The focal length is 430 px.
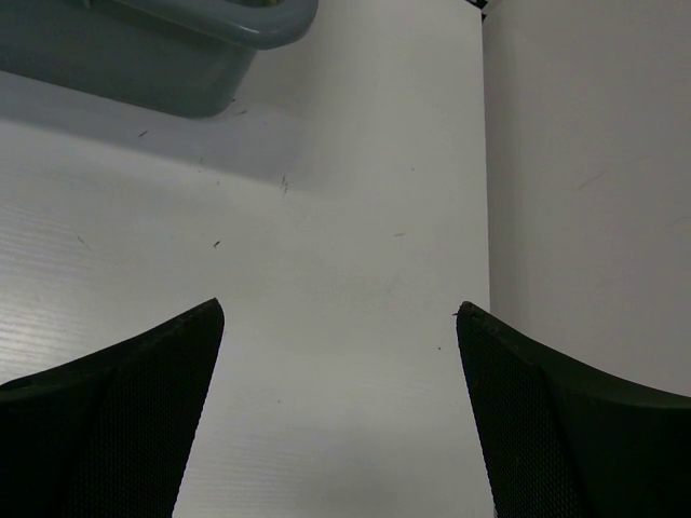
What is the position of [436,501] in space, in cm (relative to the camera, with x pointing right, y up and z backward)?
(6.8, -20.4, -35.0)

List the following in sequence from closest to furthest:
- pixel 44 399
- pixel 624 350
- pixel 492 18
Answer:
1. pixel 44 399
2. pixel 624 350
3. pixel 492 18

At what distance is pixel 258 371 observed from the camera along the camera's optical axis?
1.036 ft

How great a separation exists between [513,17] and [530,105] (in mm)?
160

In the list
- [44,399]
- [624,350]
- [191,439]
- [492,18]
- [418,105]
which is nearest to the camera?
[44,399]

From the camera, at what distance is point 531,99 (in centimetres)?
50.2

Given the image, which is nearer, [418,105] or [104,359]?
[104,359]

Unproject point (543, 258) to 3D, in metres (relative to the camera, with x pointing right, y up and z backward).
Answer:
(0.195, -0.003, -0.437)

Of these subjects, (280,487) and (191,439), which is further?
(280,487)

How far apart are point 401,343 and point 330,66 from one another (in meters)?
0.285

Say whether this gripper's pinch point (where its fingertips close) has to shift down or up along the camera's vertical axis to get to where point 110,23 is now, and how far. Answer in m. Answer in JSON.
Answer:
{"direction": "up", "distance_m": 0.156}

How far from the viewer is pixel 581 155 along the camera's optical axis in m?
0.418

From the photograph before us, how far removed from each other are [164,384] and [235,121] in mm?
305

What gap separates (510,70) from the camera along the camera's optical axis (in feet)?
1.810

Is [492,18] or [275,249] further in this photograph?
[492,18]

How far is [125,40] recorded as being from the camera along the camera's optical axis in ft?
0.847

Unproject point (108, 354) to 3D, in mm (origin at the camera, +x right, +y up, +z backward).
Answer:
(-56, -22, -95)

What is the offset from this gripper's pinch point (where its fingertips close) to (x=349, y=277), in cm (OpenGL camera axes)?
(0.1, 0.0, -22.3)

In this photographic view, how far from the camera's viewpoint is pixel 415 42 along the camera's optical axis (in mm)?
502

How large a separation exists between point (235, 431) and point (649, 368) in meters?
0.309

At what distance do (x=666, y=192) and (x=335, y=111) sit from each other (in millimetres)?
295

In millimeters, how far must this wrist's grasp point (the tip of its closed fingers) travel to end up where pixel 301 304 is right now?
201

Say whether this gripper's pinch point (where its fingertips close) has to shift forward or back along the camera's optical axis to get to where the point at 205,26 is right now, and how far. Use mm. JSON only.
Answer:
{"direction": "forward", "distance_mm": 78}

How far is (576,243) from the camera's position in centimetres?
40.1

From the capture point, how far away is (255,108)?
377mm

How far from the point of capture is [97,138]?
31.0cm

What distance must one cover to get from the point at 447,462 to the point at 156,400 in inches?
12.86
